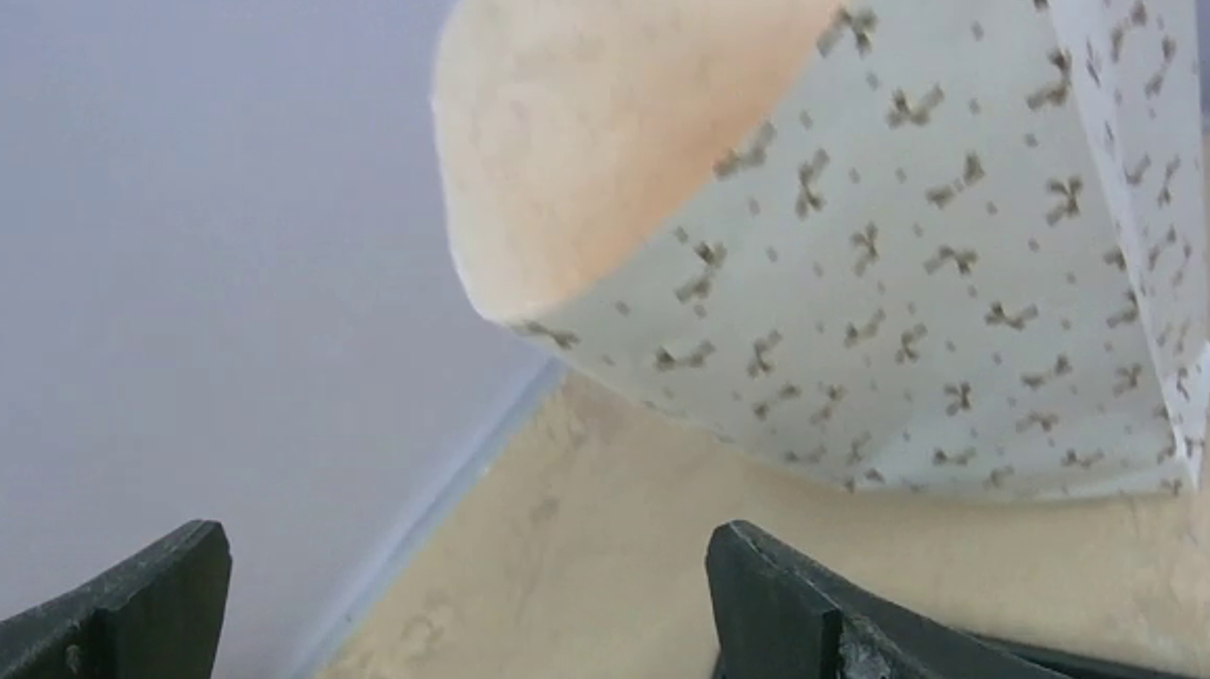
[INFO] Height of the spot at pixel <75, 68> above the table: 37.7 centimeters
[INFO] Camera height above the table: 50.0 centimeters
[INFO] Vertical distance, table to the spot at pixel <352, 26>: 28.2 centimeters
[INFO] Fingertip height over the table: 38.7 centimeters
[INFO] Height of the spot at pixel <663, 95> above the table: 27.2 centimeters
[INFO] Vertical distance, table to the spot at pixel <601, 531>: 0.0 centimeters
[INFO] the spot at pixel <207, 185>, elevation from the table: 28.9 centimeters
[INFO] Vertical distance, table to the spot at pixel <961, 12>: 33.6 centimeters
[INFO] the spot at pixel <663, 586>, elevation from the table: 0.0 centimeters
